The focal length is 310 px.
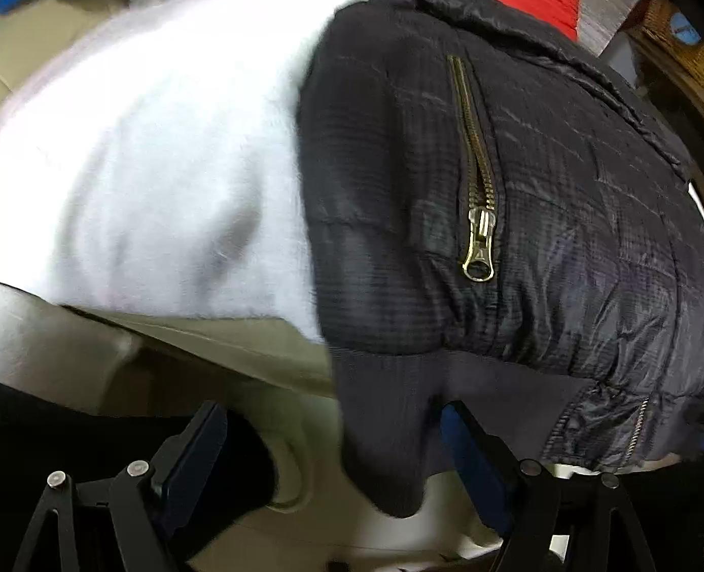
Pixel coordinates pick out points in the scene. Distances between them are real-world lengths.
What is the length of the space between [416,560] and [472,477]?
0.535m

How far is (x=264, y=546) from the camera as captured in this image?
1.246 ft

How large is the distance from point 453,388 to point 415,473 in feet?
0.121

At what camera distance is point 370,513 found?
405mm

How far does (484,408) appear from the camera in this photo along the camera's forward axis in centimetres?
11.7

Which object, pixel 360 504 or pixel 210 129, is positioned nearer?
pixel 210 129

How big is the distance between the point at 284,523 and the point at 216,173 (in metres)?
0.532

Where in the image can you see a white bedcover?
(155, 174)

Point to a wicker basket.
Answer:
(677, 38)

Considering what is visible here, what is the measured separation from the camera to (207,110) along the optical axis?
0.108 meters

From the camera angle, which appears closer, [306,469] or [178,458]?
[178,458]

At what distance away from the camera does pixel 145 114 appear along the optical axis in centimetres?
10.9

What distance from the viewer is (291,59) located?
0.390 feet

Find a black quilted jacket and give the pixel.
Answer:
[560, 200]

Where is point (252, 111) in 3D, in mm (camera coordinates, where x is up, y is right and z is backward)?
(72, -39, -107)

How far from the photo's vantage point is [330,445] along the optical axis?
433mm

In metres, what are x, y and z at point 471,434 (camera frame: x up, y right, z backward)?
(-0.046, 0.039, -0.084)

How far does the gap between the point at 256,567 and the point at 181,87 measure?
2.171ft

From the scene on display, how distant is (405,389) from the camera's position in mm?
99

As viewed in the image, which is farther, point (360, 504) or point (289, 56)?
point (360, 504)
